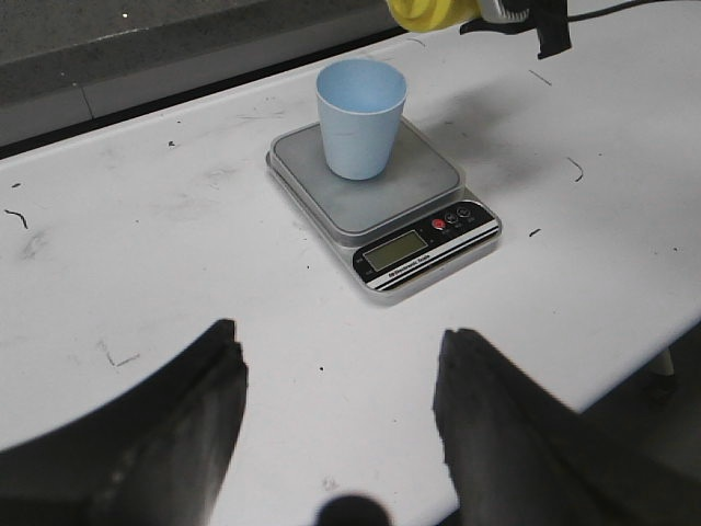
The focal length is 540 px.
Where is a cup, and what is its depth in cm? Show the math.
Location: (362, 92)
Endpoints: (361, 59), (361, 179)
Apparent size = 179 - 59 = 120 px
True size ≈ 10.0 cm
Depth = focal length · true size / apparent size = 540 · 10.0 / 120 = 45.0 cm
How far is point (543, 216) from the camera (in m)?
0.512
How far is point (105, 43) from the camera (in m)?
0.511
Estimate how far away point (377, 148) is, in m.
0.445
